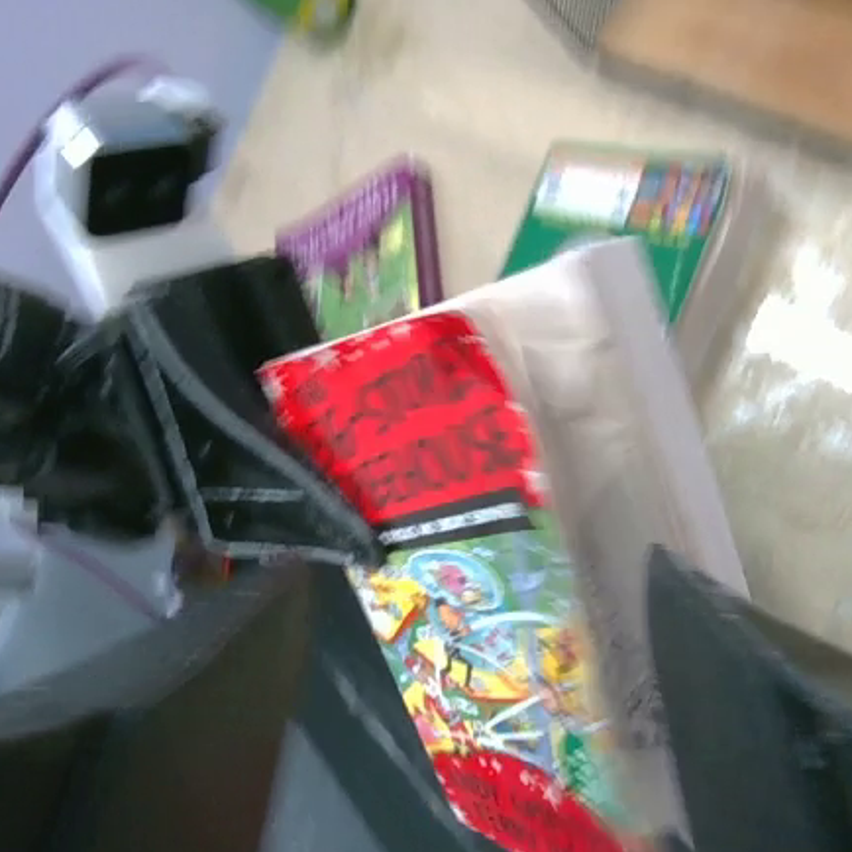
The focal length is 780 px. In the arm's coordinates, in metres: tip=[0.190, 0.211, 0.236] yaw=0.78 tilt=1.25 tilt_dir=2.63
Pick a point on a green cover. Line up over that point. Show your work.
Green cover: at (597, 191)
Going straight down, the gripper lands at: (828, 623)
Gap right in the image ≈ -0.080 m
Gap up in the image ≈ 0.224 m
Image right, in the arm's axes = (cos(yaw), sin(yaw)) = (cos(0.78), sin(0.78)) = (0.711, 0.703)
Image up, in the arm's axes = (-sin(yaw), cos(yaw)) = (-0.703, 0.711)
Move = gap right × image right + gap up × image up = -0.080 × (0.711, 0.703) + 0.224 × (-0.703, 0.711) = (-0.214, 0.103) m
New position = tip + move = (0.190, 0.211) + (-0.214, 0.103) = (-0.024, 0.314) m
Length of the move = √((-0.214)² + 0.103²) = 0.237 m
Lined up already (within 0.02 m)? 0.237 ≥ 0.02, so no
